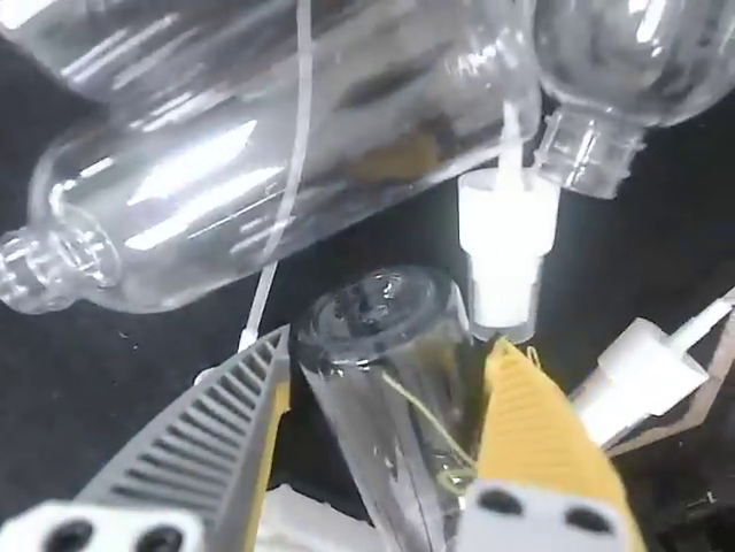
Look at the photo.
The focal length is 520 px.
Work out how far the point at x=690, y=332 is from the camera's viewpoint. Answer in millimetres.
Around 146 mm
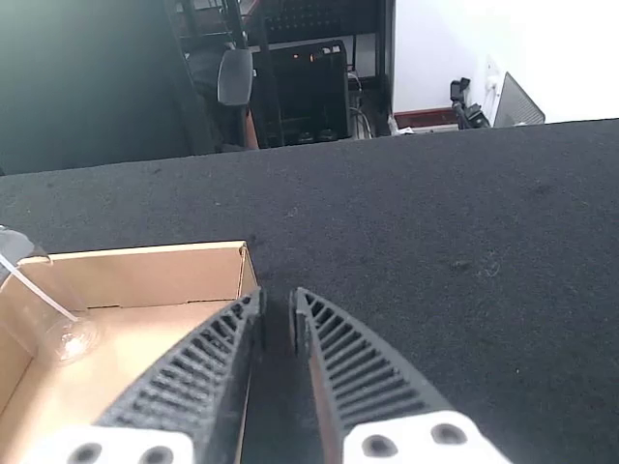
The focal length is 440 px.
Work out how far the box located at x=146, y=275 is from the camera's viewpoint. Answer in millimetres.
Around 269 mm
